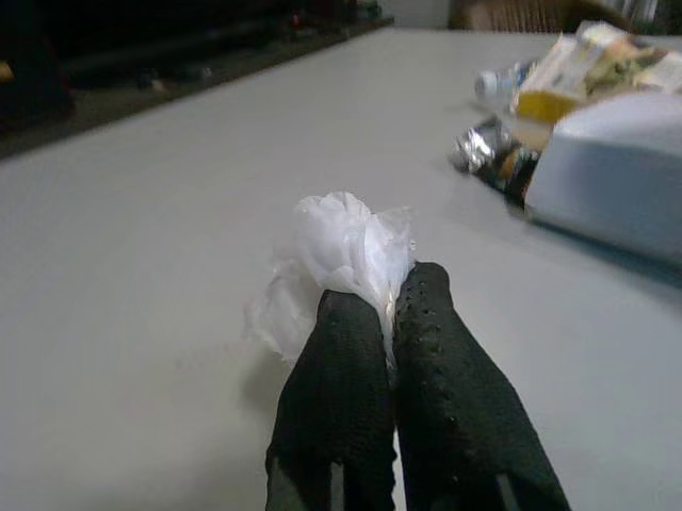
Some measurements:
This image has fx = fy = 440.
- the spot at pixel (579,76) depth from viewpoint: 42 cm
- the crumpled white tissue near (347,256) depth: 9 cm
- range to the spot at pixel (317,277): 10 cm
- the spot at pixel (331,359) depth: 7 cm
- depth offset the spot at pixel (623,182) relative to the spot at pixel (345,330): 17 cm
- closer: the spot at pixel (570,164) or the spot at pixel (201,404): The spot at pixel (201,404)
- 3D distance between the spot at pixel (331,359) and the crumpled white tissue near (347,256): 3 cm
